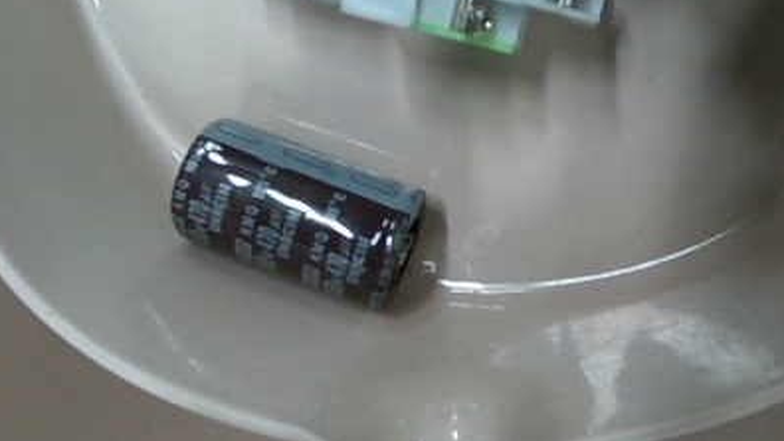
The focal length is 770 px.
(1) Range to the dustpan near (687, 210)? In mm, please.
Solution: Looks like 197 millimeters.
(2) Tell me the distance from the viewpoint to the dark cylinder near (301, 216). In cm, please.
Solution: Close to 18.3 centimeters.
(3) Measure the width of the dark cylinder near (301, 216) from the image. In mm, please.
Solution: About 31 millimeters across.
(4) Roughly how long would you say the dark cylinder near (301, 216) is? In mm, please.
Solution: Looks like 58 millimeters.
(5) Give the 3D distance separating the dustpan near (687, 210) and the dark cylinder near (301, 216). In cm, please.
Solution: Somewhere around 9.7 centimeters.
